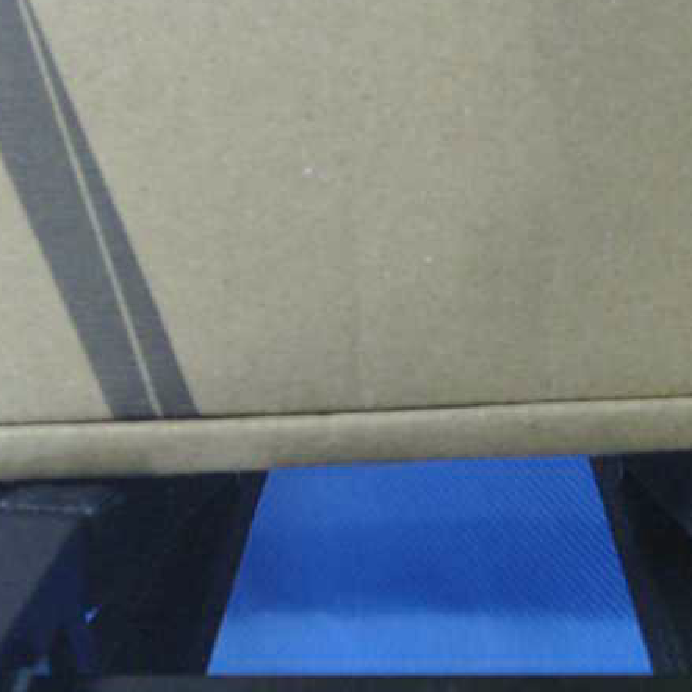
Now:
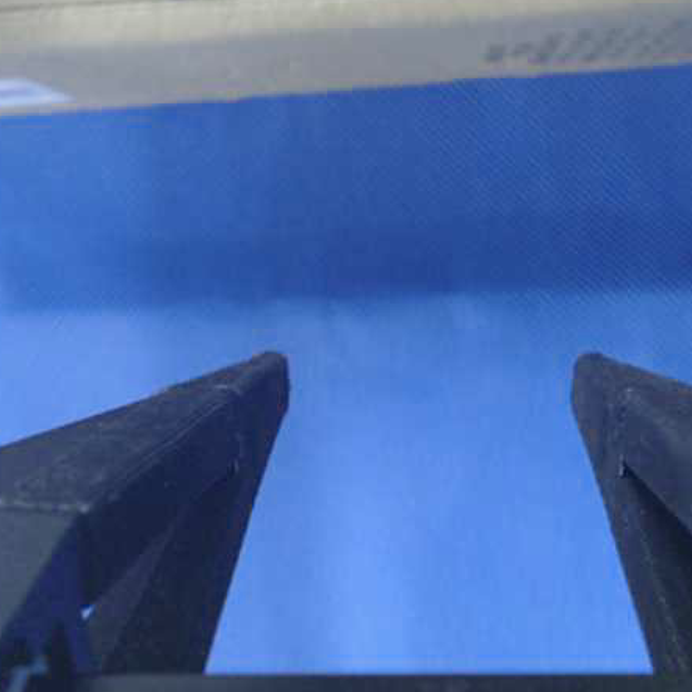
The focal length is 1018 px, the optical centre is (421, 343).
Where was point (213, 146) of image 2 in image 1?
hidden
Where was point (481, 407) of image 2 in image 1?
out of view
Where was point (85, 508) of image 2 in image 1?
on the gripper
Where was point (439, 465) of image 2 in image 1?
out of view
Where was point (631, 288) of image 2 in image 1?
hidden
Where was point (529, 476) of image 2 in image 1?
out of view
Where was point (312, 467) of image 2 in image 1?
out of view
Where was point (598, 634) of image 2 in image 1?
out of view
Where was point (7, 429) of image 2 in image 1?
out of view
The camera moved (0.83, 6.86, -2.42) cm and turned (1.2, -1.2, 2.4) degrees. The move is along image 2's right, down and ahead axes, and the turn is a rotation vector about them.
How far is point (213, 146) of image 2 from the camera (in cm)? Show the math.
Same point in image 1: hidden, so can't triangulate
Depth by eye ≈ 22.7 cm
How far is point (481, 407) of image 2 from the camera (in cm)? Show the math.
Same point in image 1: out of view, so can't triangulate
Depth by eye ≈ 23.5 cm
